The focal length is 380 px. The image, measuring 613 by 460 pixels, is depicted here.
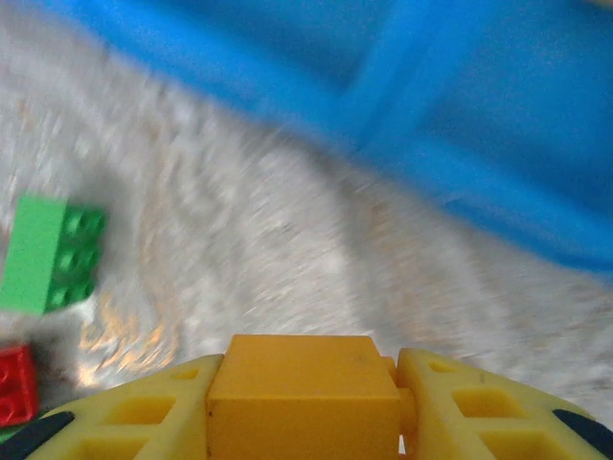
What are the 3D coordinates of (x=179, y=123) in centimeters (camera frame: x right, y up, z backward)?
(-6.4, 5.4, -18.7)

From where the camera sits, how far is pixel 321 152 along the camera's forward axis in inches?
7.54

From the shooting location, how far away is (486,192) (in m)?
0.141

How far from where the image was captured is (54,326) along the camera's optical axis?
0.598ft

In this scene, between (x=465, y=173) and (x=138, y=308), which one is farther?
(x=138, y=308)

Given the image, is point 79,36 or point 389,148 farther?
point 79,36

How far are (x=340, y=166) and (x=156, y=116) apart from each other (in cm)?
9.6

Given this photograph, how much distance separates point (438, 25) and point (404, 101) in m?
0.025

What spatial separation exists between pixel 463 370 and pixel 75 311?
181mm

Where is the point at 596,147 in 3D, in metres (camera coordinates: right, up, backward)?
(0.153, 0.044, -0.197)

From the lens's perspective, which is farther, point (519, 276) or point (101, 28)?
point (519, 276)

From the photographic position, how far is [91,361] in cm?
18.3

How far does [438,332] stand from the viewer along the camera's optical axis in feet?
0.638

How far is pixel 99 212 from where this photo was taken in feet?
0.584

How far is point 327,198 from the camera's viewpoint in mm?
192

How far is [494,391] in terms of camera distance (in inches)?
2.73

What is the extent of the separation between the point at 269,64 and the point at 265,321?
0.391ft

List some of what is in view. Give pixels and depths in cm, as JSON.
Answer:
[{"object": "orange-yellow brick", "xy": [300, 379], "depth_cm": 7.8}]
